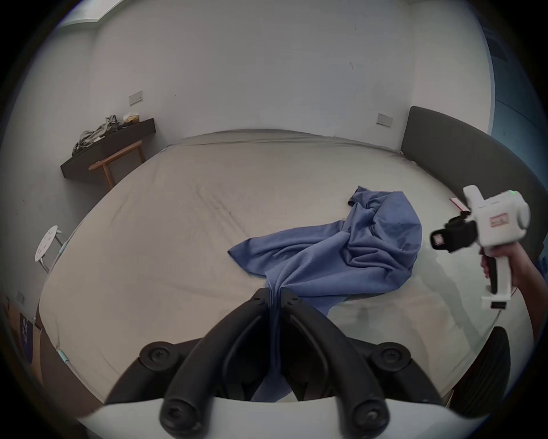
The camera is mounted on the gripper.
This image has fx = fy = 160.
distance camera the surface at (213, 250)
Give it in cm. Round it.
Approximately 29cm
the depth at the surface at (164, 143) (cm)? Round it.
Approximately 115cm
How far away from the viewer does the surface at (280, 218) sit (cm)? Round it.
Approximately 37cm
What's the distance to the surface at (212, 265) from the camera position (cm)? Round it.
Approximately 27cm
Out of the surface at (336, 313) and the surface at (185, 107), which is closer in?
The surface at (336, 313)
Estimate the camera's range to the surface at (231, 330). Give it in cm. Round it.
Approximately 6cm
